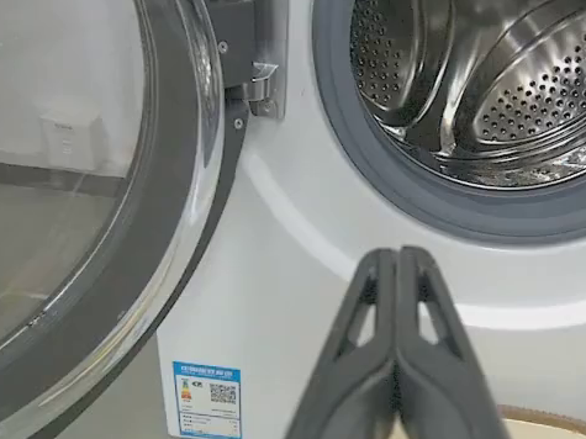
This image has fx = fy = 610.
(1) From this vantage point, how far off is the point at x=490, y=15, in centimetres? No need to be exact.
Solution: 76 cm
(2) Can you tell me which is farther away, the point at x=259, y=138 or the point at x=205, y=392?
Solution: The point at x=205, y=392
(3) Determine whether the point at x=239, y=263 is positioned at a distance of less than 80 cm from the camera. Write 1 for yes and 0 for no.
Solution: 1
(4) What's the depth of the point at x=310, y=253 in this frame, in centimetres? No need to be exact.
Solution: 53 cm
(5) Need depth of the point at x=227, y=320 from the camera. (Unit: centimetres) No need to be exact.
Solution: 59 cm
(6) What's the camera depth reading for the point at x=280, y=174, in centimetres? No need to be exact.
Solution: 52 cm
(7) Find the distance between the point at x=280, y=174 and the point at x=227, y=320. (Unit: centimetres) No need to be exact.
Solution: 16 cm
